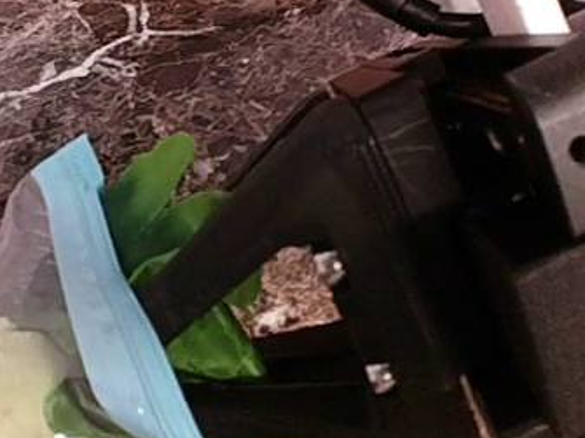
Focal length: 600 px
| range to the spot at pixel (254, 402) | 0.11 m. |
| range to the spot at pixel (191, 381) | 0.12 m. |
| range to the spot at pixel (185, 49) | 0.32 m. |
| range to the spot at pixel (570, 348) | 0.07 m. |
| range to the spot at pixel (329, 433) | 0.10 m. |
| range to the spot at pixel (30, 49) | 0.29 m. |
